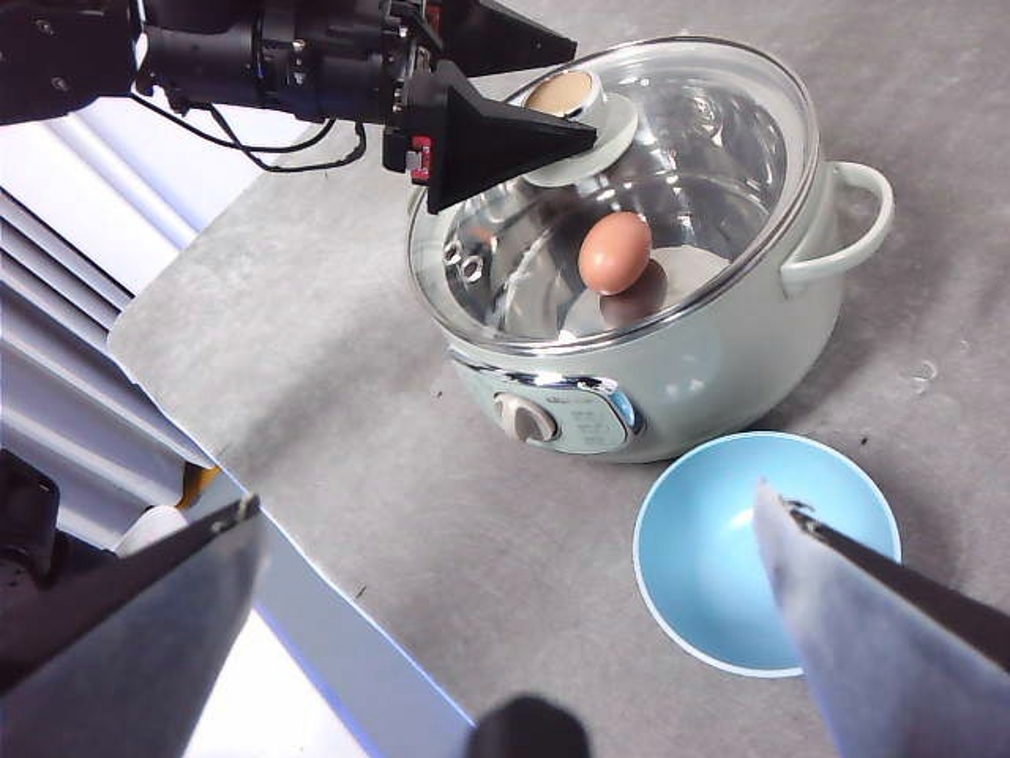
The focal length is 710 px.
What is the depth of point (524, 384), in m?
0.37
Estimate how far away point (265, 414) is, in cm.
61.2
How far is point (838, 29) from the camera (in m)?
0.59
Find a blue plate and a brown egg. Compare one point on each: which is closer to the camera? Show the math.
Blue plate: at (703, 583), depth ≈ 37.6 cm
Brown egg: at (616, 251), depth ≈ 43.8 cm
Depths: 37.6 < 43.8
Answer: blue plate
